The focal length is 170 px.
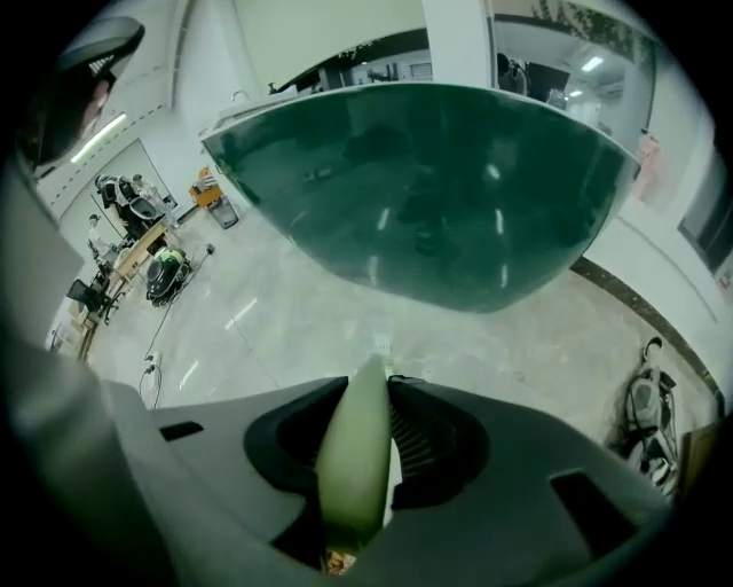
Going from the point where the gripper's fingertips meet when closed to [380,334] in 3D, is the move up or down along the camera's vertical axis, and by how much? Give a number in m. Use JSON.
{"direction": "down", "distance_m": 0.080}

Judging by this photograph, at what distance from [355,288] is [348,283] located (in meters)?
0.038

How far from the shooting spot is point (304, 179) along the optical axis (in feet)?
0.967

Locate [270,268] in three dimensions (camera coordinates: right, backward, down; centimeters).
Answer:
(-50.5, -82.2, -11.4)

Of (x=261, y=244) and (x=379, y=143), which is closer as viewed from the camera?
(x=379, y=143)

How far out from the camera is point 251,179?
0.347 metres

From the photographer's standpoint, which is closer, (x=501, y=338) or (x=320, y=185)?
(x=320, y=185)

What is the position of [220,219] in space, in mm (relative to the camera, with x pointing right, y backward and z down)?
(-1431, -1296, -690)

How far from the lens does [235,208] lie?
4.797ft

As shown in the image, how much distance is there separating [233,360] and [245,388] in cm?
13.8

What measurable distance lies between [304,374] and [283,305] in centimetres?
30.2

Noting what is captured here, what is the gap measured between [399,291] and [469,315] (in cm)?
23.8

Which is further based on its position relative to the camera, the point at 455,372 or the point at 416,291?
the point at 416,291

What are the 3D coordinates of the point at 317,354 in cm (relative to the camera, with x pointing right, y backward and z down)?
(-15.8, -50.9, 20.0)

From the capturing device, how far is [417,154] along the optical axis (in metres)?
0.187

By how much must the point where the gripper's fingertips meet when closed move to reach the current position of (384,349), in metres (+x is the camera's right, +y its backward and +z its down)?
(0.054, -0.382, 0.118)

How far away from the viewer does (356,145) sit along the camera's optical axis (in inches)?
8.00

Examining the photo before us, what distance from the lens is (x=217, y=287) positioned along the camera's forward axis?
32.88 inches

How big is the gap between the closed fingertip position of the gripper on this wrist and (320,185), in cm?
32.9

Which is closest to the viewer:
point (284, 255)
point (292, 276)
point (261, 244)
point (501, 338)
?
point (501, 338)

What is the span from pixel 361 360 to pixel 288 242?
81.6cm

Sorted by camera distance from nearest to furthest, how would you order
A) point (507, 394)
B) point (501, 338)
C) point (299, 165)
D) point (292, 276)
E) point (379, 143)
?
point (379, 143) < point (299, 165) < point (507, 394) < point (501, 338) < point (292, 276)

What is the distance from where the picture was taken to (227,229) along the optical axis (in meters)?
1.395

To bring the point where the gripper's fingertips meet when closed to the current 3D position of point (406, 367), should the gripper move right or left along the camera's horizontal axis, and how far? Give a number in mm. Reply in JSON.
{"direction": "right", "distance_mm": 111}

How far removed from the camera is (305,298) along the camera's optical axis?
2.151 ft

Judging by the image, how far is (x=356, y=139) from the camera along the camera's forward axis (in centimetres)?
19.5

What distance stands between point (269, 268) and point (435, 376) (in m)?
0.875
